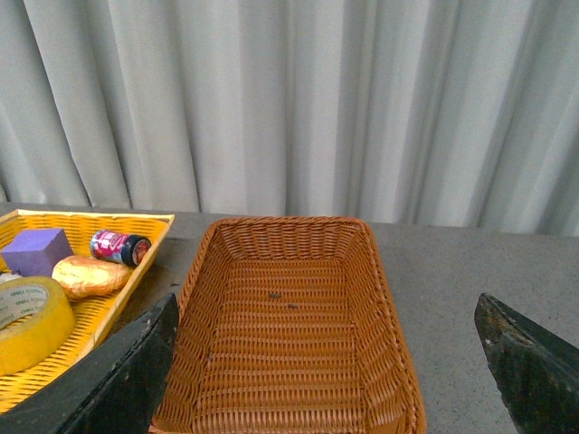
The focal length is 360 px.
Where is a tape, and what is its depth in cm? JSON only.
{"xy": [26, 325], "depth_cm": 38.9}
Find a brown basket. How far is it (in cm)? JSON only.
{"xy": [194, 298], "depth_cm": 42.3}
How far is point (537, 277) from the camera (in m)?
0.550
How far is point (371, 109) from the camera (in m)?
0.626
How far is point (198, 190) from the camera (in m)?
0.716
